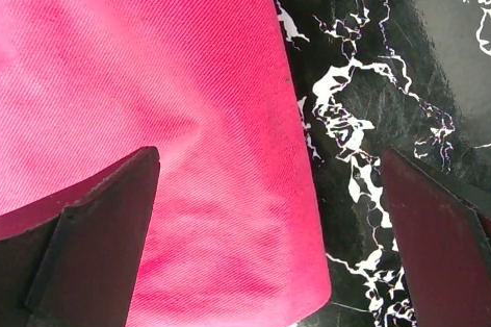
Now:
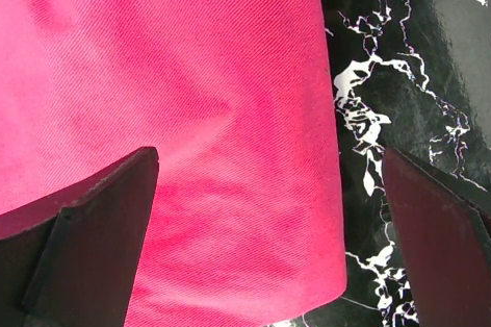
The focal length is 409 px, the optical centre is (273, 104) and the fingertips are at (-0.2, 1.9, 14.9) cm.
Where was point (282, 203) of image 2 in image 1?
[257, 222]
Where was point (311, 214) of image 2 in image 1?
[288, 231]
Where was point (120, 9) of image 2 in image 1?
[59, 35]
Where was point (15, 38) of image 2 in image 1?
out of view
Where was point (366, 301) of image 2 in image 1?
[357, 304]
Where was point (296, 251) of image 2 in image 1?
[277, 269]
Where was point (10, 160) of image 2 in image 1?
out of view
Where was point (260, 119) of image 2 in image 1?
[225, 138]
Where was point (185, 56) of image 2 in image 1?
[140, 76]
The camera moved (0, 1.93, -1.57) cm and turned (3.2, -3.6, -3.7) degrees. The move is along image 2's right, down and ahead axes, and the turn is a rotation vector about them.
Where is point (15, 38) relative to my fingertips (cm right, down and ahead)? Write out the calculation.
In image 1: out of view, so can't triangulate
Depth by eye ~ 21.0 cm
Right of the camera ~ -13.5 cm
Down from the camera ~ -3.5 cm
From the fingertips = (right, down, depth) - fingertips = (-13.5, -3.5, 21.0) - (-0.2, 1.9, 14.9) = (-13.3, -5.4, 6.1) cm
Between the fingers? no
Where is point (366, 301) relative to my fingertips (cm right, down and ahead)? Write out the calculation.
In image 1: (357, 304)
Lens distortion: small
With the camera's turn undone = (357, 304) rotated by (-3.2, 3.6, 3.7) degrees = (373, 342)
Parallax in y = 342 - 301 = 41 px
Pixels from centre = 342 - 104 = 238 px
Depth = (focal length * move down - pixels from centre * move ahead) / parallax = (409 * 1.93 - 238 * (-1.57)) / 41 = (789.37 - (-373.66)) / 41 = 1163.03 / 41 = 28.4 cm
Right of the camera ~ 6.5 cm
Down from the camera ~ 13.8 cm
From the fingertips = (right, down, depth) - fingertips = (6.5, 13.8, 28.4) - (-0.2, 1.9, 14.9) = (6.7, 11.9, 13.5) cm
Between the fingers? no
